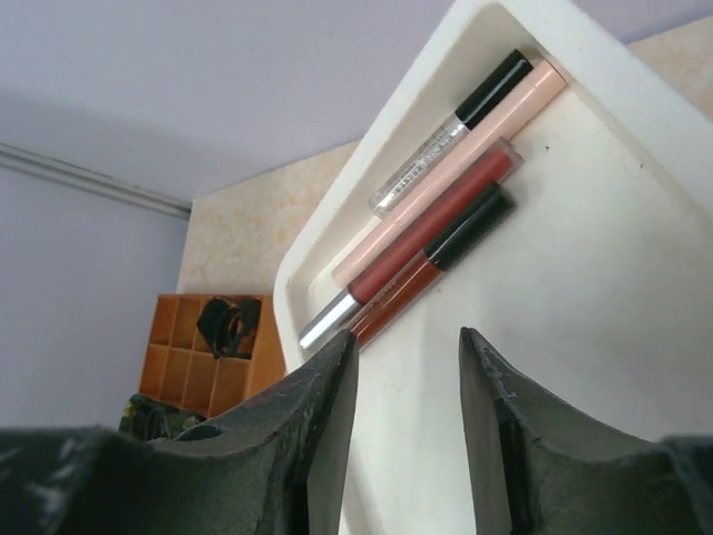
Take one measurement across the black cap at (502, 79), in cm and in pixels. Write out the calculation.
Real span ~ 3.3 cm
Edge pixels: (462, 120), (525, 57)
Span in pixels = sqrt((525 - 462)**2 + (120 - 57)**2) = 89 px
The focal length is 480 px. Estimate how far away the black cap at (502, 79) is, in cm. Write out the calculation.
Distance = focal length * real span / span in pixels = 480 * 3.3 / 89 = 17.8 cm
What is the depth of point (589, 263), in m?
0.161
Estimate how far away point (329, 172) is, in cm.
68.2
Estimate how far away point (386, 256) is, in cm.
20.7
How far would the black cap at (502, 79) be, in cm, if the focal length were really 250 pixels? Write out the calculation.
Distance = focal length * real span / span in pixels = 250 * 3.3 / 89 = 9.3 cm
